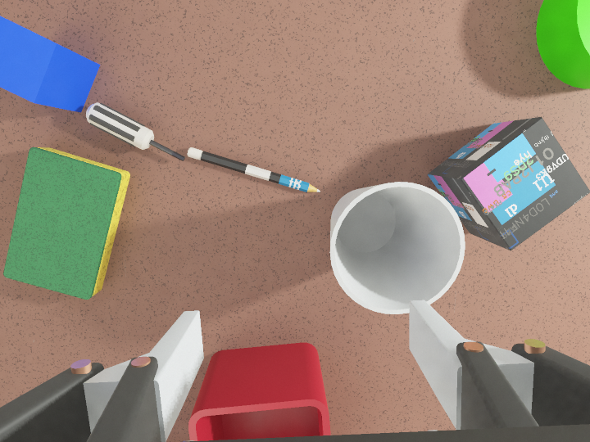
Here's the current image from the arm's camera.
What is the distance between the camera and the block at (x=43, y=69)?
(A) 27.3cm
(B) 15.4cm
(C) 4.9cm
(D) 8.7cm
=> A
What is the distance between the camera and the box at (x=510, y=182)?
(A) 218.1cm
(B) 29.3cm
(C) 111.7cm
(D) 57.2cm
=> B
What is the distance between the camera and the cup at (x=395, y=245)?
(A) 34.8cm
(B) 16.0cm
=> A
What is the distance between the camera and the spot at pixel (x=353, y=209)?
(A) 21.3cm
(B) 35.8cm
(C) 60.1cm
=> B
What is the distance between the camera and the pencil at (x=251, y=170)?
(A) 34.6cm
(B) 19.0cm
=> A
